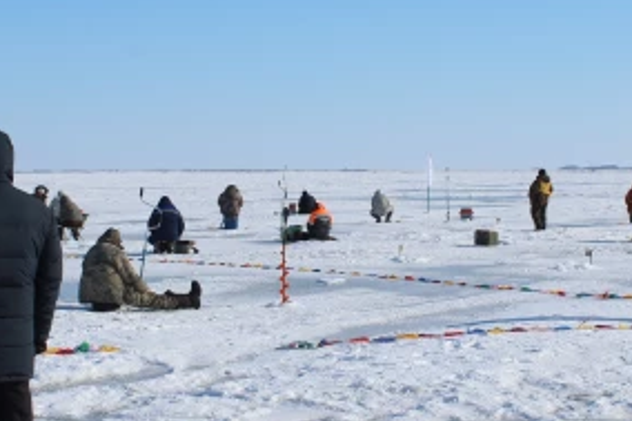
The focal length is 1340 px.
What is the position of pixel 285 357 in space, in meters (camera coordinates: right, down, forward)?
(-0.25, 1.23, 11.22)

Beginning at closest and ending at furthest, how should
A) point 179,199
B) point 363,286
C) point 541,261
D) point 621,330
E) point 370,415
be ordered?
point 370,415 → point 621,330 → point 363,286 → point 541,261 → point 179,199

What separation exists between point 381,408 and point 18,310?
12.7 ft

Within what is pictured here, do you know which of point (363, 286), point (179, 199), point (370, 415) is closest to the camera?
point (370, 415)

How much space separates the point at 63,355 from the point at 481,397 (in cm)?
389

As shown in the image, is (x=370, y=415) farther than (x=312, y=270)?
No

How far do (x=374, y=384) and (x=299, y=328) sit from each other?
3.80m

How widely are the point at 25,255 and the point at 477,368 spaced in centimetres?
559

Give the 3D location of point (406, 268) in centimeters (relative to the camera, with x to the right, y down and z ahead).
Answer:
(143, 92, 2126)

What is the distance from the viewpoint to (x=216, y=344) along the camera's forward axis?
12.2 meters

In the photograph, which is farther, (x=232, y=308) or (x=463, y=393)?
(x=232, y=308)

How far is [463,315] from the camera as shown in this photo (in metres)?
14.6

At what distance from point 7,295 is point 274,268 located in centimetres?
1577

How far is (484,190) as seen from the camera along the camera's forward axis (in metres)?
79.0

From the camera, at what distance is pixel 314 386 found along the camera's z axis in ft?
31.4

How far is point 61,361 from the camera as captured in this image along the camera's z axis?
35.5 feet

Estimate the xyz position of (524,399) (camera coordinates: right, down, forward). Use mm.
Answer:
(1413, 1284, 9078)

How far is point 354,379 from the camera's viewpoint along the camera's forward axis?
9836 millimetres

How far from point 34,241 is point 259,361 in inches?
225

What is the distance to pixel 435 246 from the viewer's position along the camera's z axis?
26.5 m

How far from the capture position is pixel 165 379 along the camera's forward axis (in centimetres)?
1016

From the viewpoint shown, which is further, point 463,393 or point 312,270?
point 312,270

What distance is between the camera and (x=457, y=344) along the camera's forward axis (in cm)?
1184
